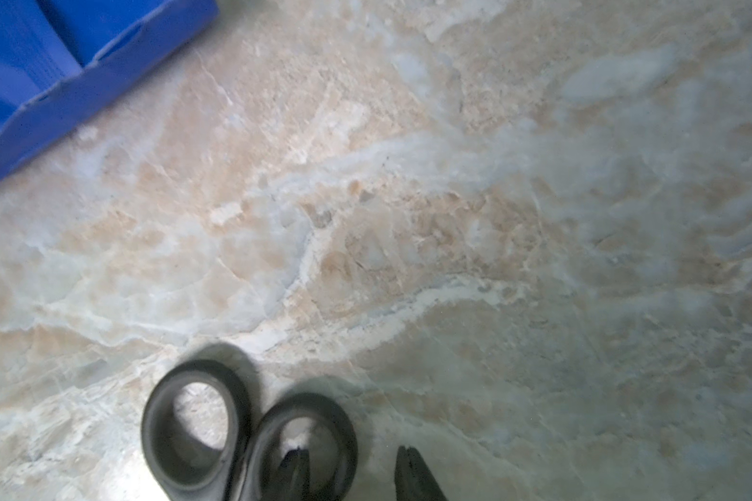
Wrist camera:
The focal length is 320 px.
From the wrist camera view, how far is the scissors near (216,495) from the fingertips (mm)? ~39 mm
